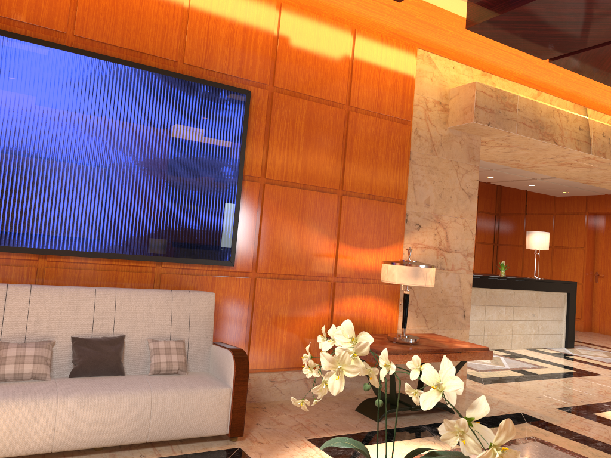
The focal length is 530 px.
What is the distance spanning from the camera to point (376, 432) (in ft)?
13.0

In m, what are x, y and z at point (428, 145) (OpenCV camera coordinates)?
(1.28, -0.65, 5.50)

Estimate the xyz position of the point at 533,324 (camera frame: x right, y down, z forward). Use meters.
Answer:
(3.76, 1.92, 8.74)

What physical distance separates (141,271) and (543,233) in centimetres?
747

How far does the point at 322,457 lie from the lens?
339 centimetres

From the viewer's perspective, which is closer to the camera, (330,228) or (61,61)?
(61,61)

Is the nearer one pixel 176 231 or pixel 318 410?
pixel 176 231

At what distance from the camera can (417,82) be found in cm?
545

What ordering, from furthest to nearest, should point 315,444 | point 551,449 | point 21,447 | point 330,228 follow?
point 330,228 → point 551,449 → point 315,444 → point 21,447

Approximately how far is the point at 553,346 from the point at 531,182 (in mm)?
3033

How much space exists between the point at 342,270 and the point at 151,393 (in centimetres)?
214

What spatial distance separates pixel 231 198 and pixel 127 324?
49.6 inches

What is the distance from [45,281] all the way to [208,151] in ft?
4.93

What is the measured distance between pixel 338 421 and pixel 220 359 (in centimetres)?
113

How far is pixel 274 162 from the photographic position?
14.9 feet

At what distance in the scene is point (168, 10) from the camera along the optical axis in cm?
410

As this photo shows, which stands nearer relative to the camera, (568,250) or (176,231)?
(176,231)

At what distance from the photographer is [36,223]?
11.7ft

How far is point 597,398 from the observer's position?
5.63 meters

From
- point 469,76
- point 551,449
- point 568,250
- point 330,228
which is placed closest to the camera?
point 551,449

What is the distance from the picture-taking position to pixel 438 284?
218 inches

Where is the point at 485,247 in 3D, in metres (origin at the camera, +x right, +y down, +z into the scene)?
(4.71, 1.03, 13.86)

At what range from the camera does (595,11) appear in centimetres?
398
